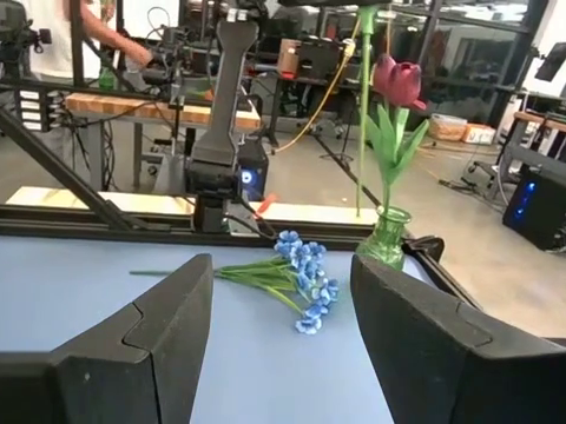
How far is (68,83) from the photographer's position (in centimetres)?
154.5

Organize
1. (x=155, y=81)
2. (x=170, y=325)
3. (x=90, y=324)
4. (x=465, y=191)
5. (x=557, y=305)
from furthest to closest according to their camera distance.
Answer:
(x=465, y=191), (x=557, y=305), (x=155, y=81), (x=90, y=324), (x=170, y=325)

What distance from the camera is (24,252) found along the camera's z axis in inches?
20.55

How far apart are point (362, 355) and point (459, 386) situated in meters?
0.432

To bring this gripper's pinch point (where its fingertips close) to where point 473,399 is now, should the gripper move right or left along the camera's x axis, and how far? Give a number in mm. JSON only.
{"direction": "right", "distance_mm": 27}

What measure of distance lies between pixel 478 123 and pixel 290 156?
305.6cm

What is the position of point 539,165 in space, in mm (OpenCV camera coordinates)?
(1987, -364, 3112)

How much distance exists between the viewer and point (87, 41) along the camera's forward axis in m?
1.501

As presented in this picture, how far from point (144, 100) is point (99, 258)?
3.689ft

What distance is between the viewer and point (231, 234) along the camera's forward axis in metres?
0.639

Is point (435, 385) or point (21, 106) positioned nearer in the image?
point (435, 385)

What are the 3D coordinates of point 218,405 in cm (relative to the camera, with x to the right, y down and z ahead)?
(-6.3, 18.9, 37.0)

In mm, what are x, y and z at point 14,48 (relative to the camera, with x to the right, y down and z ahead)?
(-1066, -649, 1427)

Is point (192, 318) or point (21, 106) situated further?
point (21, 106)

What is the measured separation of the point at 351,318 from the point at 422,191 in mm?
3386

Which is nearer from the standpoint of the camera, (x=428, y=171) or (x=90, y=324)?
(x=90, y=324)

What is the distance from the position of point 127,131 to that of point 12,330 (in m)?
2.420

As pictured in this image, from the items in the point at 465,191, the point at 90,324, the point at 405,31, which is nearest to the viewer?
the point at 90,324

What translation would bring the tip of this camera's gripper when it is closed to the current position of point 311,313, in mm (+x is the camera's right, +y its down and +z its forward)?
(34, 114, 390)

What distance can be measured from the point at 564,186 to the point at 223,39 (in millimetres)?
2985

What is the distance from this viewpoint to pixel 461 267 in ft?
8.082

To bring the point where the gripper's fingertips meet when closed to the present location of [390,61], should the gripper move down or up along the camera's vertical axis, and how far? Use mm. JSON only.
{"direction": "up", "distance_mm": 190}

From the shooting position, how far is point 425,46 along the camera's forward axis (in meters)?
4.777

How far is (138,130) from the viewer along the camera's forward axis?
2472 mm

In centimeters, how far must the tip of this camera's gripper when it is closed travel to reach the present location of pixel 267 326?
39.2

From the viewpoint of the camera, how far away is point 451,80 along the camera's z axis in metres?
5.120

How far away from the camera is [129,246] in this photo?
0.585 metres
